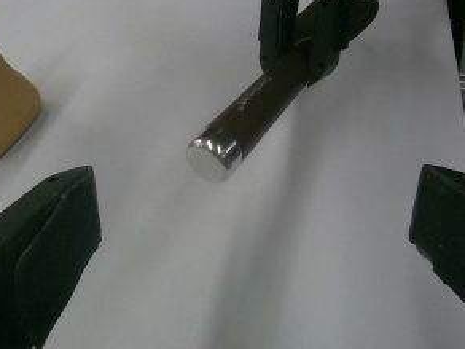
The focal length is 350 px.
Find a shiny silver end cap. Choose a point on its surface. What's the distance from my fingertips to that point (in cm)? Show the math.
Where the fingertips would meet: pixel (248, 181), depth ~ 11.4 cm
Shiny silver end cap: pixel (214, 152), depth ~ 12.0 cm
Ahead = object depth - fingertip depth = 12.0 - 11.4 = 0.6 cm
Right of the fingertips ~ -1.1 cm
Down from the fingertips ~ -1.0 cm
Distance = sqrt(ahead**2 + right**2 + down**2) = sqrt(0.6**2 + (-1.1)**2 + (-1.0)**2) = 1.6 cm
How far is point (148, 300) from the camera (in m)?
0.169
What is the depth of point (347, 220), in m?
0.184
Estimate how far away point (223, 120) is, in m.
0.129
